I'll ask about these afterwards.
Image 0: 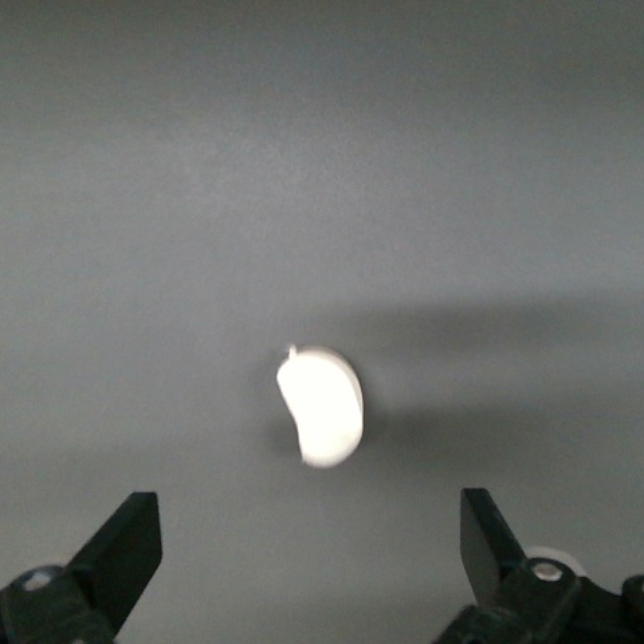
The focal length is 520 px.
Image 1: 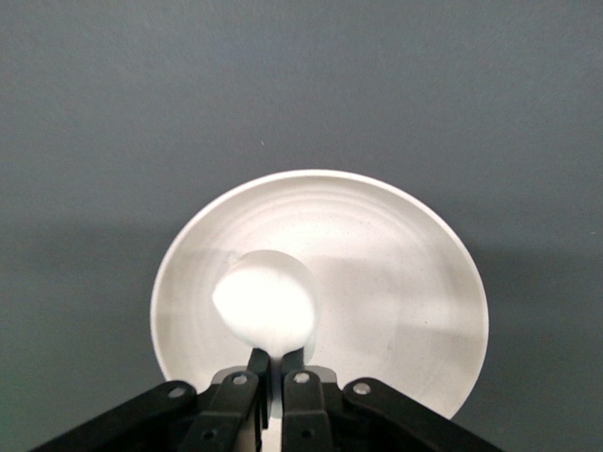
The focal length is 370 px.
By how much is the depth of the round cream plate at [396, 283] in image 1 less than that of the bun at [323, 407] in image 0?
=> 0.062m
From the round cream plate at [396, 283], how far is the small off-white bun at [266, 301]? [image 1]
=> 0.116m
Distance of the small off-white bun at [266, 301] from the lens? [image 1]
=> 0.142m
